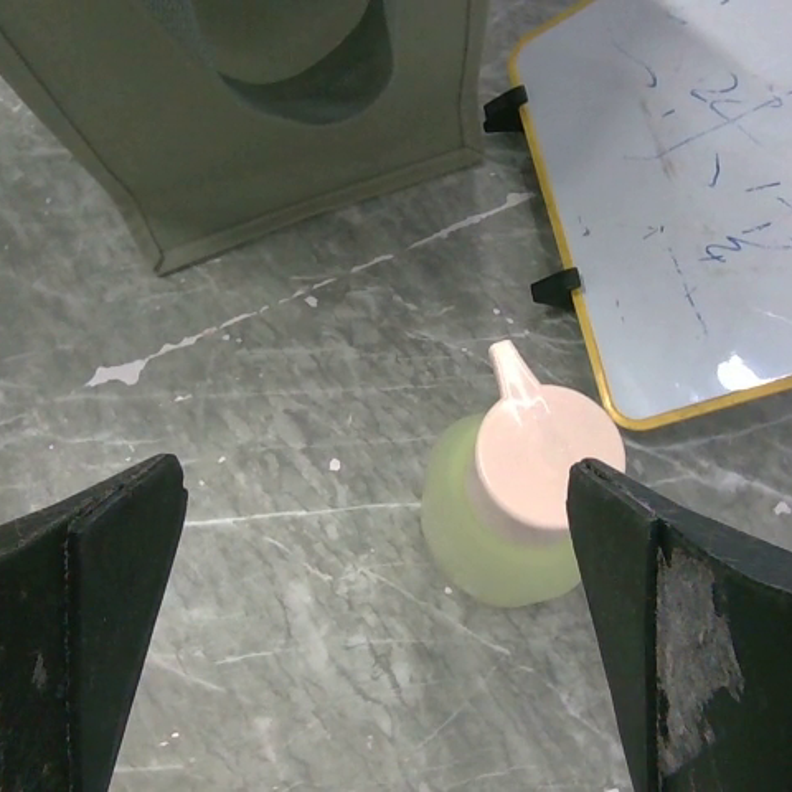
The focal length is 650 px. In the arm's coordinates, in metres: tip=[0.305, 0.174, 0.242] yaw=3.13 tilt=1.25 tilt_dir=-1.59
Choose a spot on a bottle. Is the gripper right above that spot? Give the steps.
Bottle: pixel (499, 466)
Where the gripper would land: (394, 571)
Error right in the image ≈ 0.034 m
Error up in the image ≈ 0.013 m
Image right, in the arm's axes = (cos(yaw), sin(yaw)) = (cos(3.13), sin(3.13)) = (-1.000, 0.012)
Image up, in the arm's axes = (-sin(yaw), cos(yaw)) = (-0.012, -1.000)
Move = error right · image right + error up · image up = 0.034 · (-1.000, 0.012) + 0.013 · (-0.012, -1.000) = (-0.034, -0.013) m
New position = tip + move = (0.305, 0.174) + (-0.034, -0.013) = (0.271, 0.161) m
Distance to move = √((-0.034)² + (-0.013)²) = 0.036 m
Lined up (within 0.02 m)? 0.036 ≥ 0.02, so no
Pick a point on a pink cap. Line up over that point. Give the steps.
Pink cap: pixel (543, 428)
Where the gripper would land: (394, 571)
Error right in the image ≈ 0.049 m
Error up in the image ≈ 0.026 m
Image right, in the arm's axes = (cos(yaw), sin(yaw)) = (cos(3.13), sin(3.13)) = (-1.000, 0.012)
Image up, in the arm's axes = (-sin(yaw), cos(yaw)) = (-0.012, -1.000)
Move = error right · image right + error up · image up = 0.049 · (-1.000, 0.012) + 0.026 · (-0.012, -1.000) = (-0.049, -0.025) m
New position = tip + move = (0.305, 0.174) + (-0.049, -0.025) = (0.256, 0.149) m
Distance to move = √((-0.049)² + (-0.025)²) = 0.055 m
Lined up before moving (within 0.02 m)? 0.055 ≥ 0.02, so no
